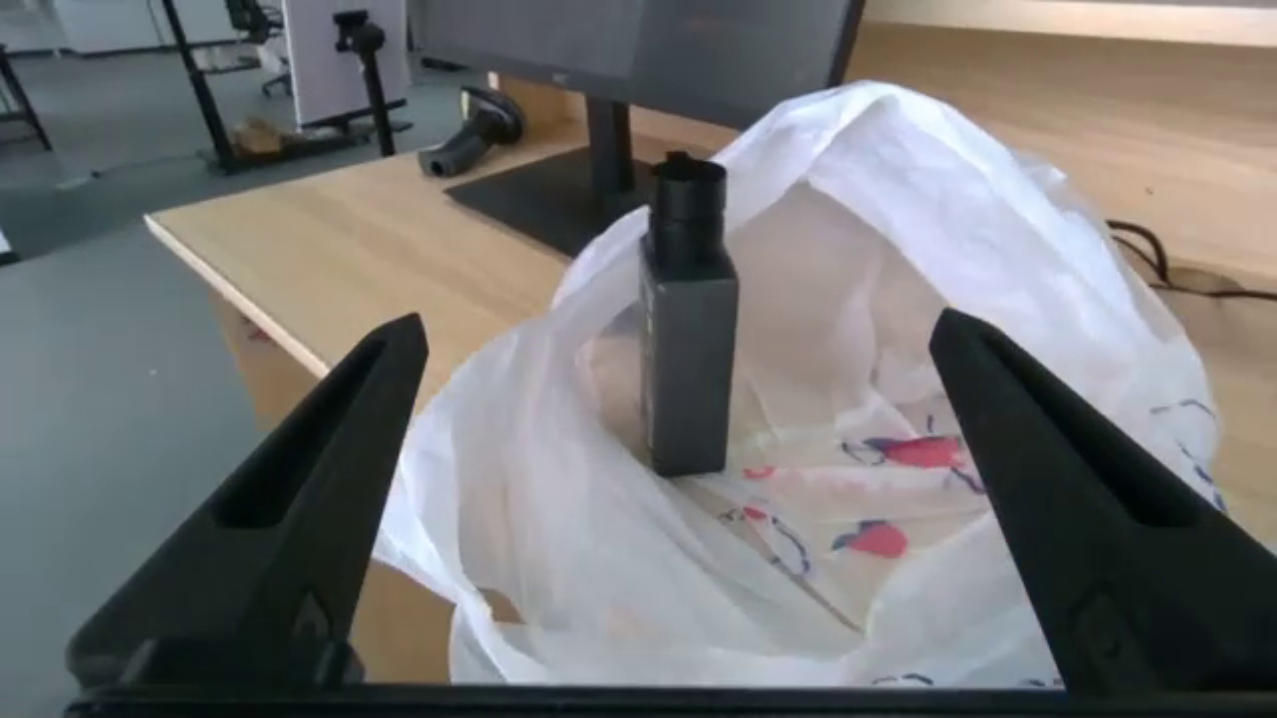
Q: How wide is the bottle where the fingers would close on it?
A: 0.036 m
Q: how long is the bottle
A: 0.141 m
